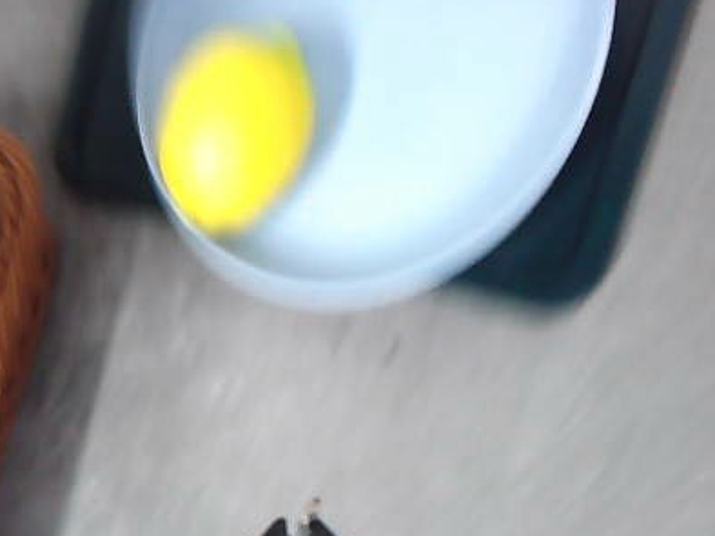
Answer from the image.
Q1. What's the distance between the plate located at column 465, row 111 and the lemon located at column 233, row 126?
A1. My estimate is 92 millimeters.

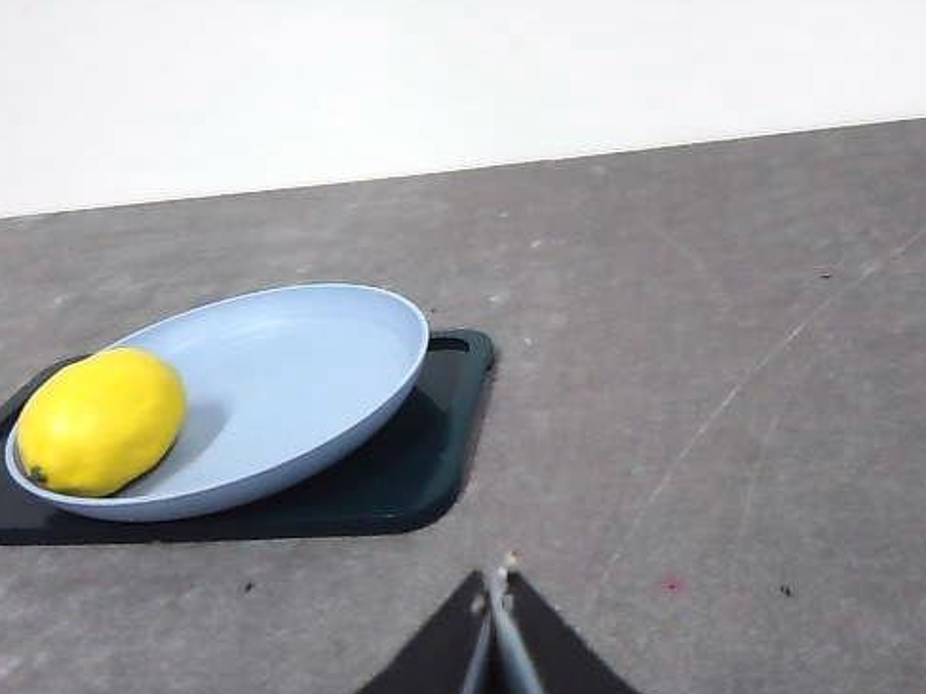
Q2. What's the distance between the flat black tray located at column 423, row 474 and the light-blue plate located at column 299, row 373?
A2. My estimate is 115 millimeters.

